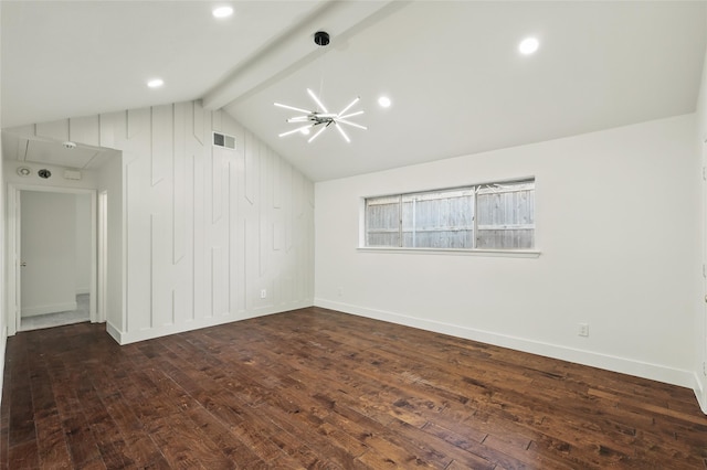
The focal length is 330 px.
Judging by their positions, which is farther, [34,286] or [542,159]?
[34,286]

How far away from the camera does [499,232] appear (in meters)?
4.16

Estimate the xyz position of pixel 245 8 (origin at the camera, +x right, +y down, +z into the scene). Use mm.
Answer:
(-771, -1626, 2371)

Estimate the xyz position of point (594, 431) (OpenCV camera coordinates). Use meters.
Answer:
(1.62, 1.33, 2.23)

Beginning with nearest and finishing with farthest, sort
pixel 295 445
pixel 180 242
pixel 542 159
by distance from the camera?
pixel 295 445, pixel 542 159, pixel 180 242

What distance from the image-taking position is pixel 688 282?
2920mm

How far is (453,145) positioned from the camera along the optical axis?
420 cm

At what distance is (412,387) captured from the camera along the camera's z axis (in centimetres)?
291

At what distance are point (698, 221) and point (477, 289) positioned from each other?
6.89ft

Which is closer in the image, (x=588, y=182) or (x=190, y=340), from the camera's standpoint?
(x=588, y=182)

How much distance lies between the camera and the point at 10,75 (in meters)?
2.23

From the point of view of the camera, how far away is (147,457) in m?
1.99

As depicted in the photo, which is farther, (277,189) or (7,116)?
(277,189)

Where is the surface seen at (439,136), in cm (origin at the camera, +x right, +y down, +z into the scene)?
(107, -123, 412)

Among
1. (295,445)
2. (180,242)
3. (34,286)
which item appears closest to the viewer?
(295,445)

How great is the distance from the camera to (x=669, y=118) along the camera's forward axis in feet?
9.80

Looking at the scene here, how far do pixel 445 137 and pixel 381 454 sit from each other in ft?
11.3

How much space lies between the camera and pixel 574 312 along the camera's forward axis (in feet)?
11.3

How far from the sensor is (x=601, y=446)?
6.82 feet

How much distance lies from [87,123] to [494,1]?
4.40 m

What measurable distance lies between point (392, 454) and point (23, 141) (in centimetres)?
495

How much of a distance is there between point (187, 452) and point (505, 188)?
160 inches

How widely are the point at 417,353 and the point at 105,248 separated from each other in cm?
479
